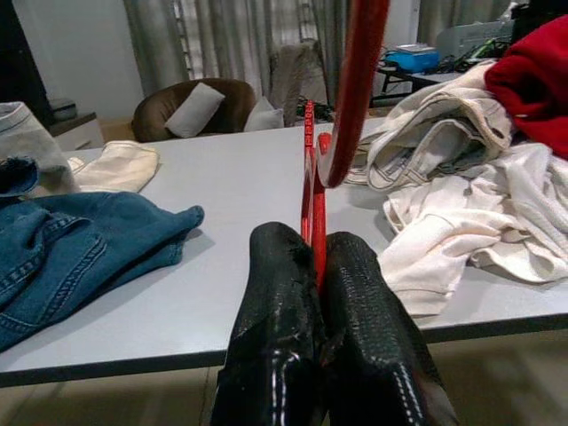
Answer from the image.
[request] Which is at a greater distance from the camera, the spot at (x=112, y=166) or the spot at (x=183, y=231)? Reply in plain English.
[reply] The farther one is the spot at (x=112, y=166).
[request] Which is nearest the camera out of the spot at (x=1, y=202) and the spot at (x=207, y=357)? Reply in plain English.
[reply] The spot at (x=207, y=357) is nearer.
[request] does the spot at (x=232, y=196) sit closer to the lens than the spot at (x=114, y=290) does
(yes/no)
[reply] No
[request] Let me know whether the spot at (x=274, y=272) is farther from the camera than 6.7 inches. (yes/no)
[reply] No
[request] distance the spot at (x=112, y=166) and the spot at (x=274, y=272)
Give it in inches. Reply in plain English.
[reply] They're about 25.5 inches apart.
